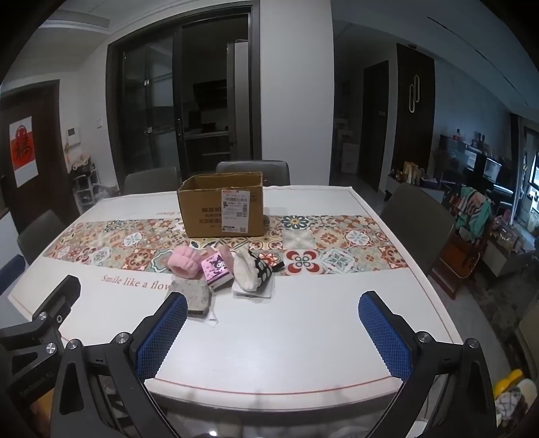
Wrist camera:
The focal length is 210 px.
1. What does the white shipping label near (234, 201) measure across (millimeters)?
~73 mm.
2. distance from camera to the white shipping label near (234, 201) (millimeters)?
~527 mm.
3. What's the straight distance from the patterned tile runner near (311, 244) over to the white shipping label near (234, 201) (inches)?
~9.2 in.
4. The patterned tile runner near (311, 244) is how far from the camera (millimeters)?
~560 mm.
